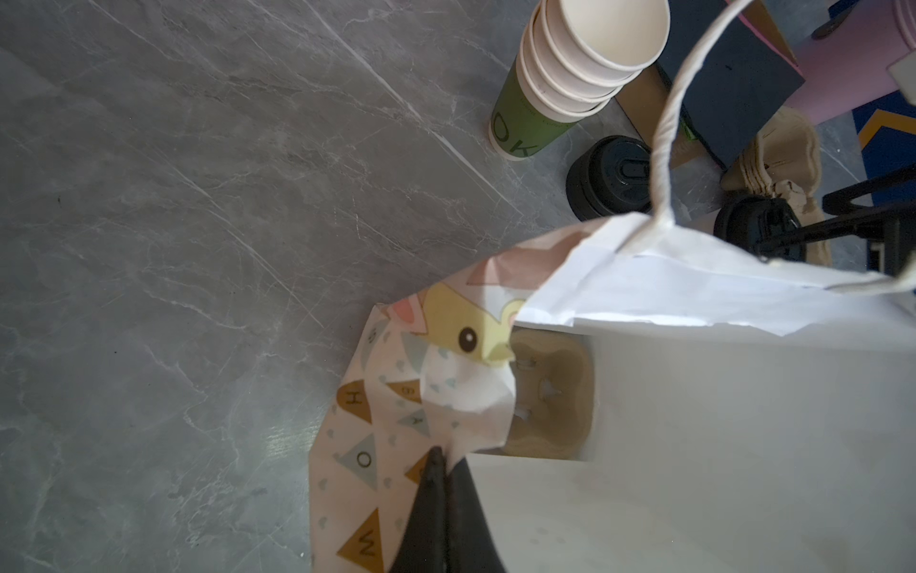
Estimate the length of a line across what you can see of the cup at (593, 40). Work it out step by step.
Actual size ~ 7.9 cm
Endpoints: (554, 40), (666, 40)
Size in pixels = 666 - 554 = 112 px
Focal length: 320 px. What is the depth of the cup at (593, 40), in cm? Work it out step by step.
Depth = focal length * actual size / size in pixels = 320 * 7.9 / 112 = 22.6 cm
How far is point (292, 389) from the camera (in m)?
0.292
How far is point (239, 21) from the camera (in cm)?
31.4
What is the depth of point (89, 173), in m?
0.273
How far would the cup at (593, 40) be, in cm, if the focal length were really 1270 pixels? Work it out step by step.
Depth = focal length * actual size / size in pixels = 1270 * 7.9 / 112 = 89.6 cm
